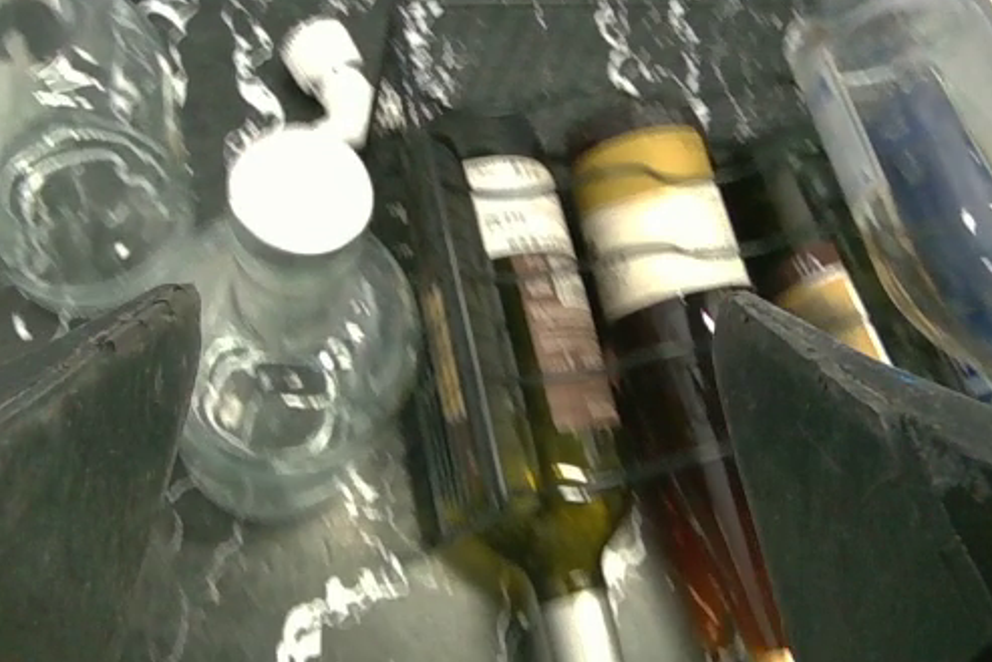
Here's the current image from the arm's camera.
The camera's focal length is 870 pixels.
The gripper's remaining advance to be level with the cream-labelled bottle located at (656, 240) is 16.6 cm.
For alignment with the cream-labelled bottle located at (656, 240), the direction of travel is right.
